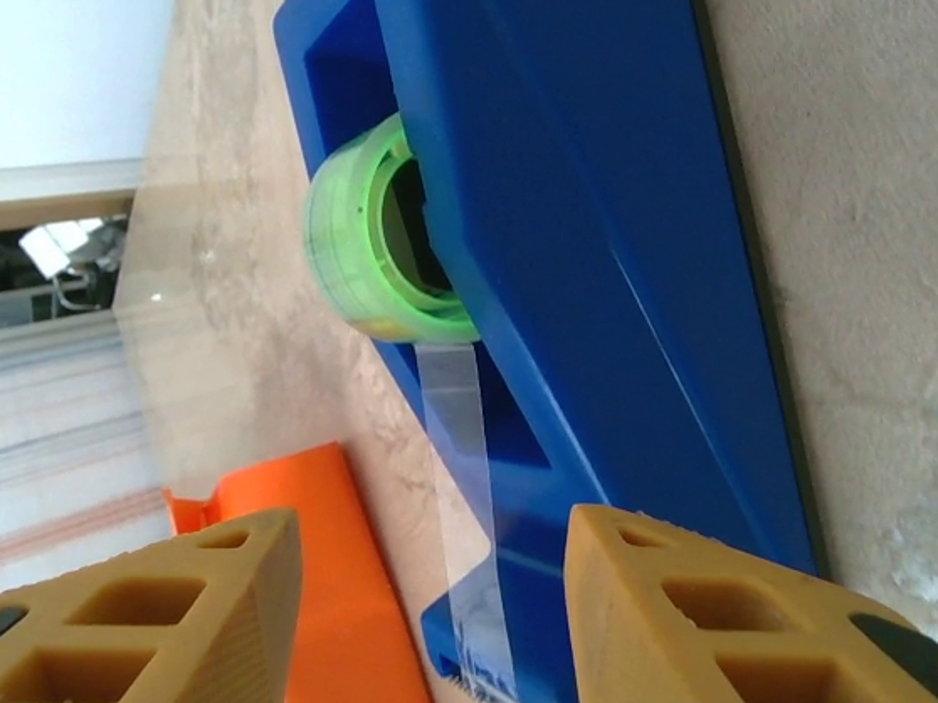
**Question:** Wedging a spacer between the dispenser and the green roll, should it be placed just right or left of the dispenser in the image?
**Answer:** left

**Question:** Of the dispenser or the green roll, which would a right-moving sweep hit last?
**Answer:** the dispenser

